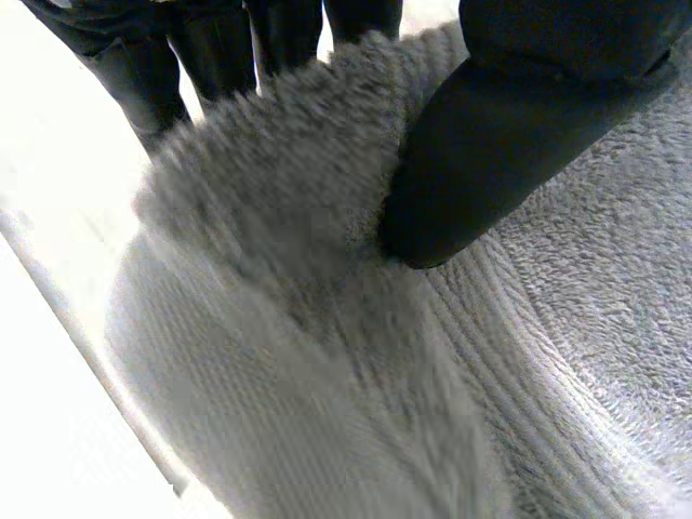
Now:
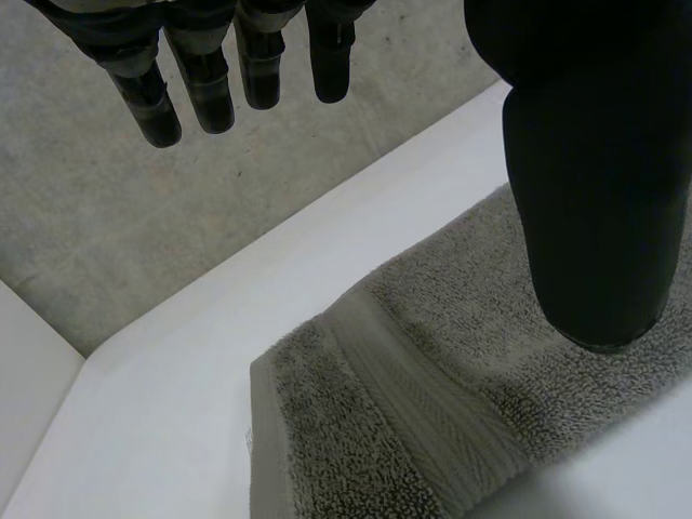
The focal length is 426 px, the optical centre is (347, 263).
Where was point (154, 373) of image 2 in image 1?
out of view
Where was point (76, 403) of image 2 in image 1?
out of view
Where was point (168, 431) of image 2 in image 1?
out of view
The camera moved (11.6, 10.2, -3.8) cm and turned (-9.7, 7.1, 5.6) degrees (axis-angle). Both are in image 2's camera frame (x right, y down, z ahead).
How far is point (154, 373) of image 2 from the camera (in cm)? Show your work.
Same point in image 1: out of view, so can't triangulate
Estimated depth: about 44.4 cm
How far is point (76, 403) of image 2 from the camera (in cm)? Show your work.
Same point in image 1: out of view, so can't triangulate
Estimated depth: about 50.3 cm
